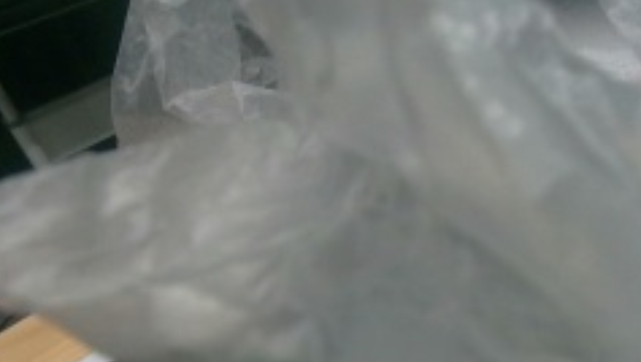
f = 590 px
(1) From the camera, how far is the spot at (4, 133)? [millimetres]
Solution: 1482 mm.
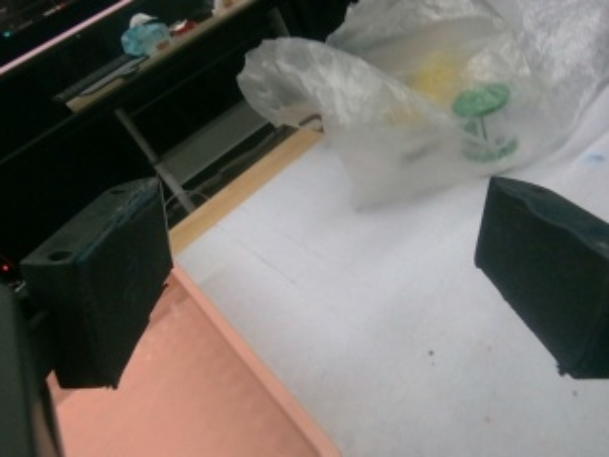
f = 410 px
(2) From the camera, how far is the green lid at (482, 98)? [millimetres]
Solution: 291 mm.
